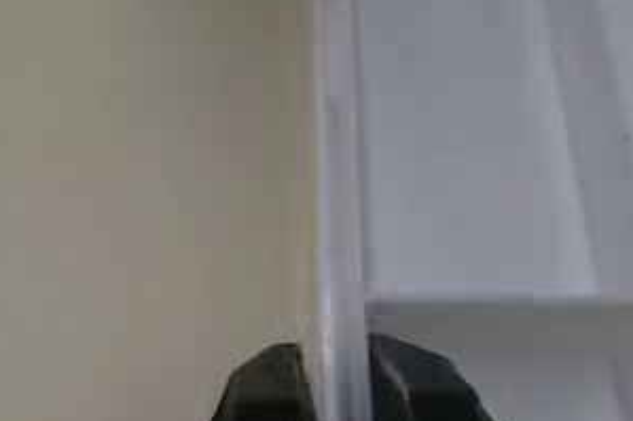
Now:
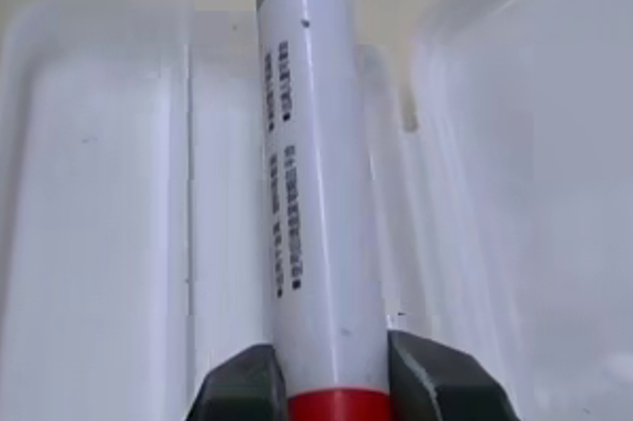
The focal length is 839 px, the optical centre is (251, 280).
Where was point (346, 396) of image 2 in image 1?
moved
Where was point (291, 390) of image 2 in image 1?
on the gripper
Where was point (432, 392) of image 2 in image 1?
on the gripper
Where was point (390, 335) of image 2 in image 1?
on the gripper
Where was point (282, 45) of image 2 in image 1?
out of view
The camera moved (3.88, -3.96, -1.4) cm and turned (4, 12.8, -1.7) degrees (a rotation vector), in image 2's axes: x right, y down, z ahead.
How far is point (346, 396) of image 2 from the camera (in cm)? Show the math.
Match in image 1: it moved, so can't triangulate
Depth by eye ~ 8.9 cm
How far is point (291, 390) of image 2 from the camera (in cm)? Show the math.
Match in image 1: it moves with the camera, so can't triangulate
Depth by eye ~ 9.2 cm
